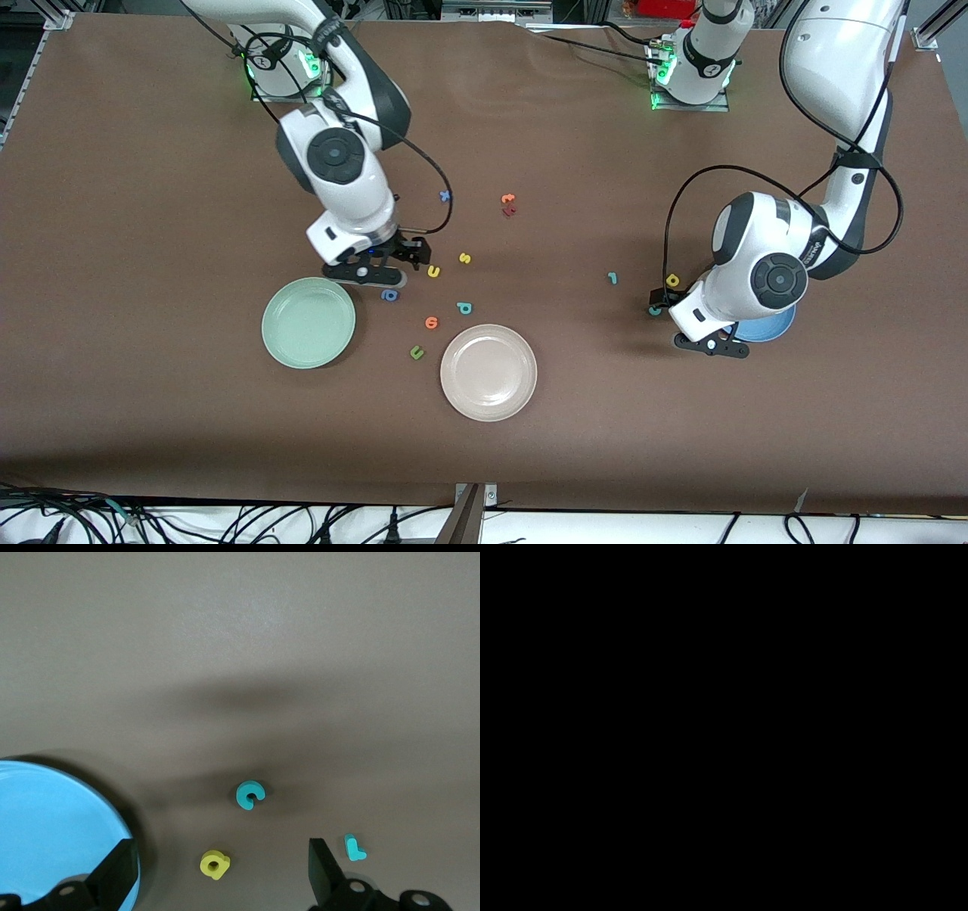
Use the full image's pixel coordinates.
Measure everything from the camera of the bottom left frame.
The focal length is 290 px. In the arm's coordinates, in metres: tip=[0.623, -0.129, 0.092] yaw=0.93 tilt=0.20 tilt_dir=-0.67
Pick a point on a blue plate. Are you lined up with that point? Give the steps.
Blue plate: pixel (45, 829)
Going straight down, the gripper lands at: (230, 773)
Gap right in the picture ~ -0.173 m
Gap up in the picture ~ -0.049 m
Picture right, in the arm's axes = (cos(yaw), sin(yaw)) = (cos(0.93), sin(0.93)) = (0.598, 0.802)
Picture up, in the arm's axes = (-sin(yaw), cos(yaw)) = (-0.802, 0.598)
Move = gap right * picture right + gap up * picture up = -0.173 * (0.598, 0.802) + (-0.049) * (-0.802, 0.598) = (-0.064, -0.168) m
Goal = tip + move = (0.623, -0.129) + (-0.064, -0.168) = (0.559, -0.297) m
Length of the move = sqrt((-0.064)**2 + (-0.168)**2) = 0.180 m
Lined up (within 0.02 m)? 0.180 >= 0.02, so no
